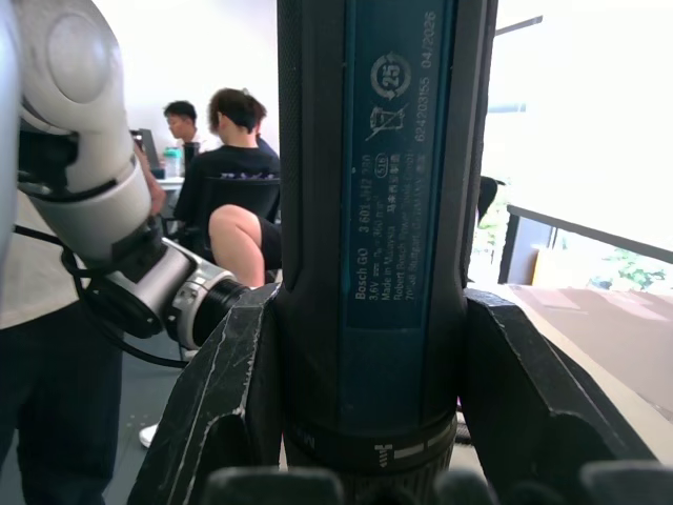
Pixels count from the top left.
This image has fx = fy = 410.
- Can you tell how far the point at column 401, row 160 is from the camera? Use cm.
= 6.3
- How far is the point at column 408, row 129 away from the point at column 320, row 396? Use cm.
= 4.9
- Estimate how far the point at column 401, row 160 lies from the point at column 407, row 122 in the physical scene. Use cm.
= 0.6
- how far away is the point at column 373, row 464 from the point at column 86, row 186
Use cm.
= 24.8
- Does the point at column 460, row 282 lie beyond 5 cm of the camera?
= yep
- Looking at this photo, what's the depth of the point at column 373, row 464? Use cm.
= 7.7
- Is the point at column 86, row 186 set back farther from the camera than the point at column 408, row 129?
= yep
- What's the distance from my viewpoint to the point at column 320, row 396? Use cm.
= 7.6
